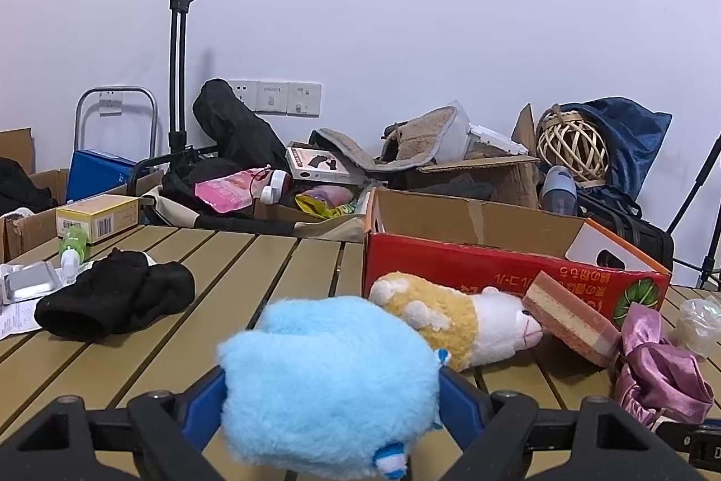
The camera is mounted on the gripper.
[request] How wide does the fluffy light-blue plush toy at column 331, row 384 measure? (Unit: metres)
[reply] 0.070 metres
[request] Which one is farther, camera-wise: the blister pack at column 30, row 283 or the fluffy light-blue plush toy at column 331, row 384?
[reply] The blister pack
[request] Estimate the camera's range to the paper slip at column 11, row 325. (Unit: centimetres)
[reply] 28.2 centimetres
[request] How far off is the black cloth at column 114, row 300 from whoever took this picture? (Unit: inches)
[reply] 11.4 inches
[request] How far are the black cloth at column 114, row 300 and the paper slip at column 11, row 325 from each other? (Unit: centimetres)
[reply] 11.6 centimetres
